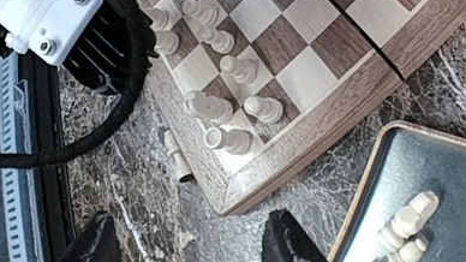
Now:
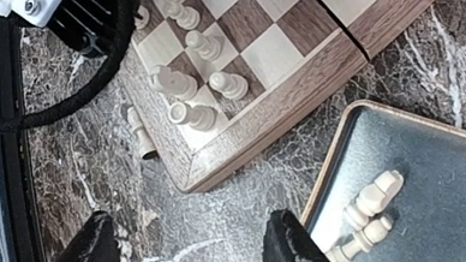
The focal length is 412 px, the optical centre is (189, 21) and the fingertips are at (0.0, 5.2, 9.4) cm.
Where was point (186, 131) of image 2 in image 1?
[222, 155]
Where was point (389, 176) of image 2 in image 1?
[424, 197]
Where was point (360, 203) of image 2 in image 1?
[395, 225]
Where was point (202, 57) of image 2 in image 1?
[237, 81]
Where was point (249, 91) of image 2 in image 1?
[284, 115]
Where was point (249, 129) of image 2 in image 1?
[284, 152]
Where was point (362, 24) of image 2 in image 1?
[395, 44]
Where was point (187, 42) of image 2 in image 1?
[222, 67]
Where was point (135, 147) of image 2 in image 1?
[172, 170]
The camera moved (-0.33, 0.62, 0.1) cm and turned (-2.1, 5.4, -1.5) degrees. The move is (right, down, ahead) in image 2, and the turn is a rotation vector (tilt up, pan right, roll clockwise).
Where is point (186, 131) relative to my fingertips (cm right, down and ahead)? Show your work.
Match in image 1: (222, 155)
Lens distortion: small
Corrected for the turn = (222, 155) rotated by (2.1, -5.4, 1.5) degrees = (180, 138)
Disparity in y = 138 - 131 = 7 px, too small to triangulate
Estimated depth ≈ 26.2 cm
Right of the camera ≈ -0.2 cm
Down from the camera ≈ 7.2 cm
Offset = (right, down, depth) - fingertips = (-0.2, 7.2, 26.2) - (0.0, 5.2, 9.4) = (-0.2, 2.0, 16.8) cm
Would the fingertips close on that exact spot? no
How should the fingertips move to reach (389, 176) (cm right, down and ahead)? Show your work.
Match in image 1: (424, 197)
Lens distortion: too large to triangulate
Estimated depth ≈ 19.7 cm
Right of the camera ≈ 11.0 cm
Down from the camera ≈ 8.5 cm
Offset = (right, down, depth) - fingertips = (11.0, 8.5, 19.7) - (0.0, 5.2, 9.4) = (11.0, 3.3, 10.3) cm
Would the fingertips close on that exact spot? no
